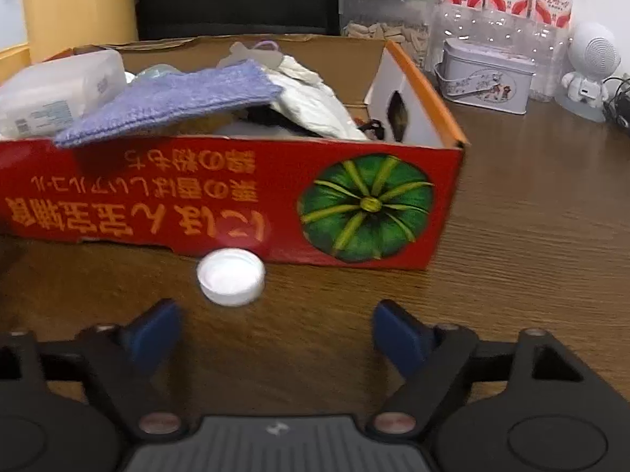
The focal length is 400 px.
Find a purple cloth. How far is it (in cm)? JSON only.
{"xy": [169, 99], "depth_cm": 15.4}
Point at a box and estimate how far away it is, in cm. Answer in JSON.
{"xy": [288, 200], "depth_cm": 17.3}
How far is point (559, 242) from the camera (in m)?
0.209
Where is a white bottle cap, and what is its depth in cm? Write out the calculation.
Location: (229, 273)
Edge pixels: (197, 277), (263, 277)
Apparent span = 263 - 197 = 66 px
True span ~ 3.0 cm
Distance = focal length * true span / apparent span = 400 * 3.0 / 66 = 18.2 cm
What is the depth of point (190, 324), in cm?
16.8
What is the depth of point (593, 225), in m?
0.223
